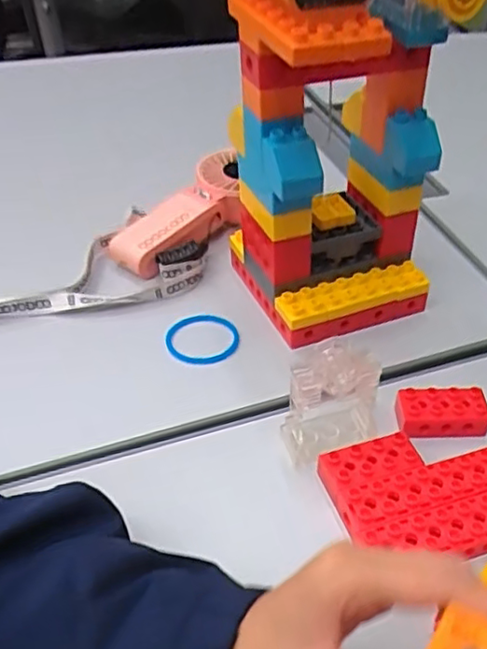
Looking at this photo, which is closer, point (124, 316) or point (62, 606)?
point (62, 606)

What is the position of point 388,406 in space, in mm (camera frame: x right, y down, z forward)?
(110, 63, 468)

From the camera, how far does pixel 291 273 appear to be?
0.508 meters

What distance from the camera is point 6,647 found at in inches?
10.72

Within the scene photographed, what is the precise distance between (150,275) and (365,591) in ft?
1.346

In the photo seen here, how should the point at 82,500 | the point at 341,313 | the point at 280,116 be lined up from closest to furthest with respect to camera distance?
1. the point at 82,500
2. the point at 280,116
3. the point at 341,313

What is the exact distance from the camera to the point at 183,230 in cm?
58.6

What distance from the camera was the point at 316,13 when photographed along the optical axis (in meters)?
0.387

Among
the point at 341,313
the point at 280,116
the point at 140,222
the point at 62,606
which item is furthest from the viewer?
the point at 140,222

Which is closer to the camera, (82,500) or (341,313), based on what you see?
(82,500)

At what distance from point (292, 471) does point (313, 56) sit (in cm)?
24.4

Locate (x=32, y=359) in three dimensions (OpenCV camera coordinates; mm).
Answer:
(-171, 34, 559)

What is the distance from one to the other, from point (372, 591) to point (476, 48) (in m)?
1.197

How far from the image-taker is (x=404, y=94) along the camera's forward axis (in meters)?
0.474

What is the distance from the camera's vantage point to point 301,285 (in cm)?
51.7

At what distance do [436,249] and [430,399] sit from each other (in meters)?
0.204

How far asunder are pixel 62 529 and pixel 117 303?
26.1 cm

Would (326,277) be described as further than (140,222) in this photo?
No

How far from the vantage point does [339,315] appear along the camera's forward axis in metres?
0.504

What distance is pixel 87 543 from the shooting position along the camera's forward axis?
30.8cm

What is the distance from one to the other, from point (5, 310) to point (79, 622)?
0.331 meters

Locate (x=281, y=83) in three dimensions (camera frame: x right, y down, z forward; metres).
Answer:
(0.027, -0.145, 0.438)

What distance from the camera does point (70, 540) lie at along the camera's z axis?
0.306m
